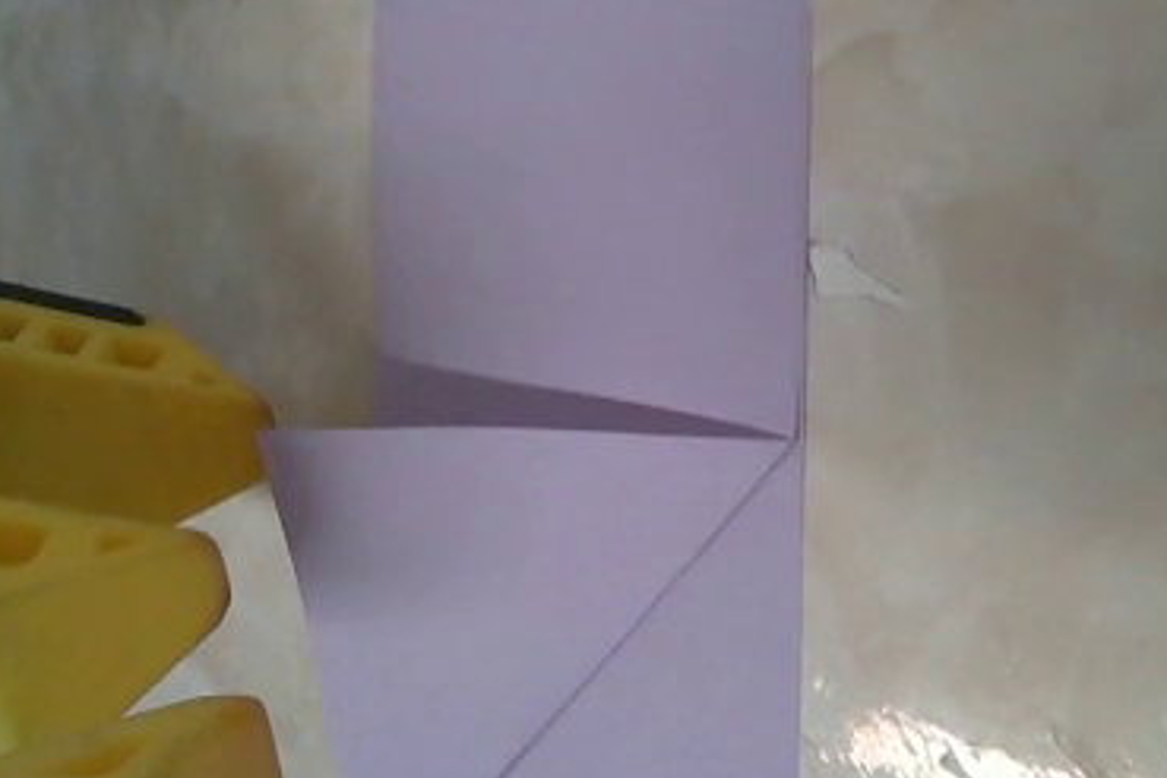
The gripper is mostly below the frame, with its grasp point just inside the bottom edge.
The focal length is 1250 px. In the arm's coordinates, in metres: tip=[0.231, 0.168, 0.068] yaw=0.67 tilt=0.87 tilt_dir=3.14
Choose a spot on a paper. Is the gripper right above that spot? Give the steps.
Paper: pixel (602, 61)
Going straight down, the gripper lands at: (1096, 627)
Gap right in the image ≈ -0.077 m
Gap up in the image ≈ 0.075 m
Image right, in the arm's axes = (cos(yaw), sin(yaw)) = (cos(0.67), sin(0.67)) = (0.784, 0.621)
Image up, in the arm's axes = (-sin(yaw), cos(yaw)) = (-0.621, 0.784)
Move = gap right * image right + gap up * image up = -0.077 * (0.784, 0.621) + 0.075 * (-0.621, 0.784) = (-0.107, 0.011) m
Target = tip + move = (0.231, 0.168) + (-0.107, 0.011) = (0.124, 0.179) m
Distance to move = sqrt((-0.107)^2 + 0.011^2) = 0.108 m
Lined up (within 0.02 m)? 0.108 >= 0.02, so no
